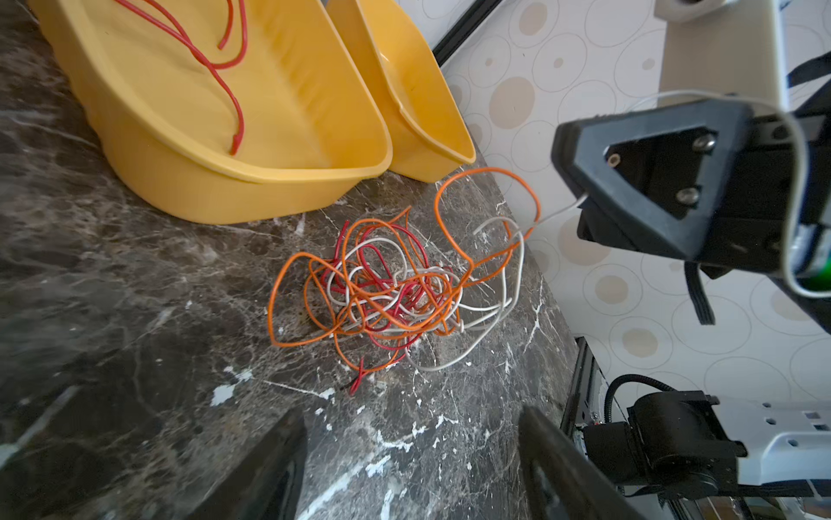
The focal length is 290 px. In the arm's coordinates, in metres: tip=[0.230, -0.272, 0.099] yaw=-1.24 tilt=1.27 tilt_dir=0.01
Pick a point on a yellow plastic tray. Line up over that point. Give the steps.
Yellow plastic tray: at (145, 114)
Where the gripper would land: (275, 456)
Offset right in the picture ~ -0.103 m
Offset up in the picture ~ 0.080 m
Picture right, in the arm's axes = (cos(yaw), sin(yaw)) = (cos(-1.24), sin(-1.24)) = (0.325, -0.946)
Picture up, in the arm's axes = (-sin(yaw), cos(yaw)) = (0.946, 0.325)
Move = offset right * picture right + offset up * picture up = -0.103 * (0.325, -0.946) + 0.080 * (0.946, 0.325) = (0.042, 0.123) m
Goal = tip + move = (0.230, -0.272) + (0.042, 0.123) = (0.272, -0.149) m
Distance to move = sqrt(0.042**2 + 0.123**2) = 0.130 m
Already lined up (within 0.02 m)? 0.130 >= 0.02, so no
